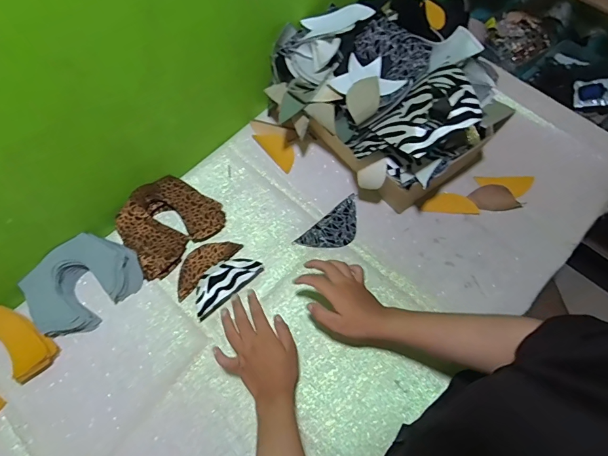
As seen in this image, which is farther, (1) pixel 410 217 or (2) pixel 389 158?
(1) pixel 410 217

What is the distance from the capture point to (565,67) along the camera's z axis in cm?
89.7

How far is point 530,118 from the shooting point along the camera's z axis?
2.447 feet

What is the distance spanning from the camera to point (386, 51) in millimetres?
662

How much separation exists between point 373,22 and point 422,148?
0.903 feet

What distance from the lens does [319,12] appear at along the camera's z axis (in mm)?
744

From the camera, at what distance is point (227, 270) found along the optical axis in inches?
25.45

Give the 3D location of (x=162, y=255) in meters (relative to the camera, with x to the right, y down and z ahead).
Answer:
(-0.231, 0.046, 0.674)

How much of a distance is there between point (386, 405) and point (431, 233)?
0.945 ft

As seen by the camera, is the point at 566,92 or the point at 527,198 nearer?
the point at 527,198

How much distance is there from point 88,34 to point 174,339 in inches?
17.01

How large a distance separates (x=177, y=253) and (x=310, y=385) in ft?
1.014

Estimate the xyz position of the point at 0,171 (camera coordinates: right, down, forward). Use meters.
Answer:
(-0.367, -0.069, 0.513)

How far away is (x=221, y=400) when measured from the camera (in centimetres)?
60.0

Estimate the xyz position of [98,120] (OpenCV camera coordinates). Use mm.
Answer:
(-277, -146, 562)

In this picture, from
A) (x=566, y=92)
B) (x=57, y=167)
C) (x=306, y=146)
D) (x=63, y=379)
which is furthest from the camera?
(x=566, y=92)

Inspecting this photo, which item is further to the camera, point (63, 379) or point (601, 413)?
point (63, 379)

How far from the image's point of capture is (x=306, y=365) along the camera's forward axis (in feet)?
1.983

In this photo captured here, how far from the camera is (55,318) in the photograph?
0.631m

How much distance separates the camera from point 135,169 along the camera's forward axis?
679mm

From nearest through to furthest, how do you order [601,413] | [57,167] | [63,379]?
[601,413] → [57,167] → [63,379]

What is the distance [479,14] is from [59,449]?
134.1 centimetres

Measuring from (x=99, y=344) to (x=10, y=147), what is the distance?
314 mm
